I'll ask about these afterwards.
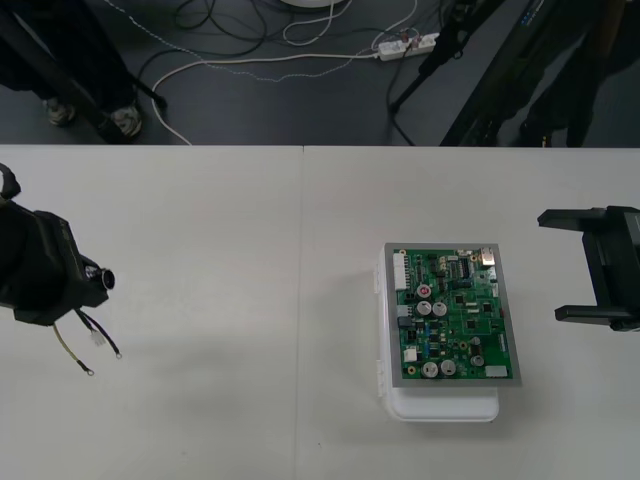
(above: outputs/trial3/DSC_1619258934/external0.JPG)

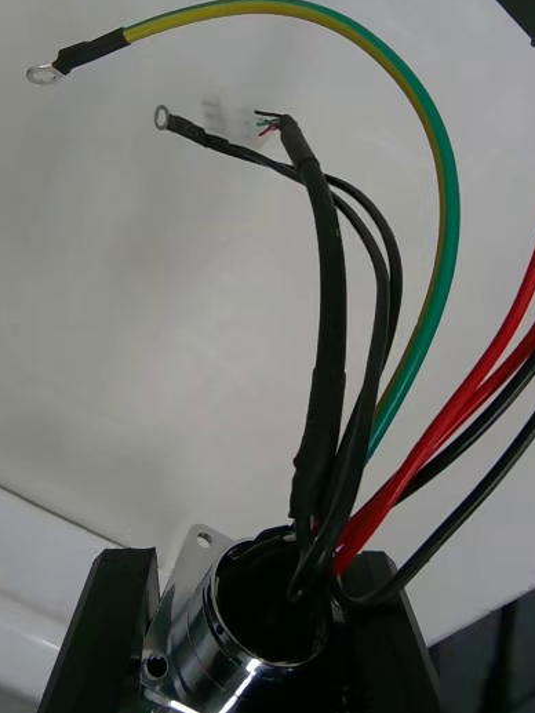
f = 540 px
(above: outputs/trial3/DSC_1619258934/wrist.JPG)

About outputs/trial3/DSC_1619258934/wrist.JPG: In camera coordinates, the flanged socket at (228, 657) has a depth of 8.3 cm.
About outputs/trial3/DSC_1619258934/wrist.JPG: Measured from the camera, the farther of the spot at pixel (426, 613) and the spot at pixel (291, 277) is the spot at pixel (426, 613).
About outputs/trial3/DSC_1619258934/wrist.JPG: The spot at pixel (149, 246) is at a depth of 30.8 cm.
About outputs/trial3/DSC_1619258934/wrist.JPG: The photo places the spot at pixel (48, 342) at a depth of 35.2 cm.
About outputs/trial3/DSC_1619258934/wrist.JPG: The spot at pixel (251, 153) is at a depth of 27.3 cm.
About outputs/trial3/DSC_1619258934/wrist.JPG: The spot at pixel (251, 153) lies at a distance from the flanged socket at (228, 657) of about 24.2 cm.
